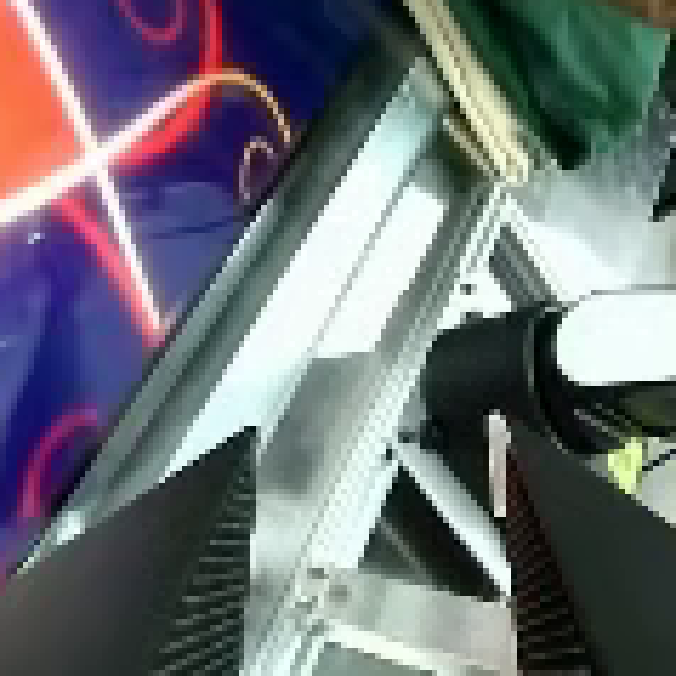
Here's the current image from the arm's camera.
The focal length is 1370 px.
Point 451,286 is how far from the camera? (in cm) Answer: approximately 82.2 cm
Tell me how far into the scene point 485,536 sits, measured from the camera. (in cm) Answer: approximately 78.2 cm
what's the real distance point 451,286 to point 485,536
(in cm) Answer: approximately 15.0 cm
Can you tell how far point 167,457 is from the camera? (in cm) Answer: approximately 63.3 cm
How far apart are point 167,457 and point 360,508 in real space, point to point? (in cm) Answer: approximately 12.0 cm
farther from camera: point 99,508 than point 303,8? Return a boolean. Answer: false
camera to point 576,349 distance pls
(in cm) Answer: approximately 70.9 cm
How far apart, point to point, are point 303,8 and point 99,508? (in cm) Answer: approximately 34.5 cm
